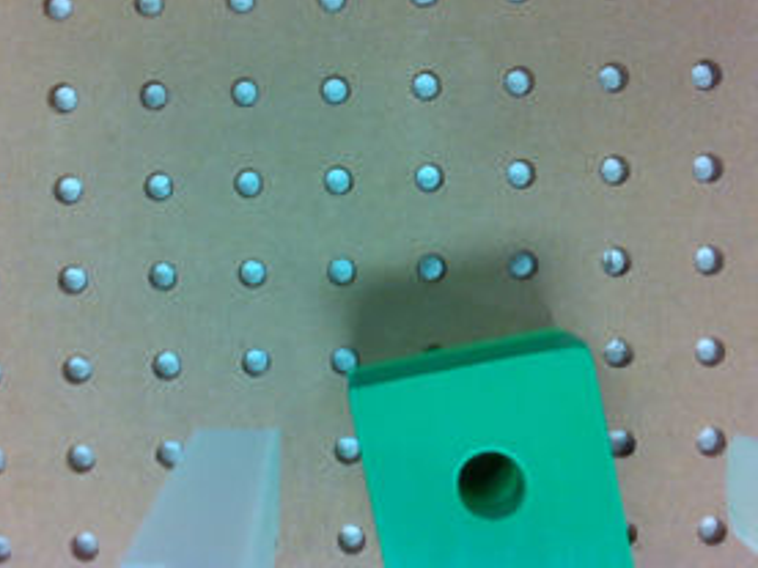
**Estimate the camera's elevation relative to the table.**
229 mm

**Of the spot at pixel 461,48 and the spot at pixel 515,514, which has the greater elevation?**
the spot at pixel 515,514

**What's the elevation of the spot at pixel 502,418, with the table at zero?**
30 mm

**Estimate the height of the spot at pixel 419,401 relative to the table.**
30 mm

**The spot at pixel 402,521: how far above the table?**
30 mm

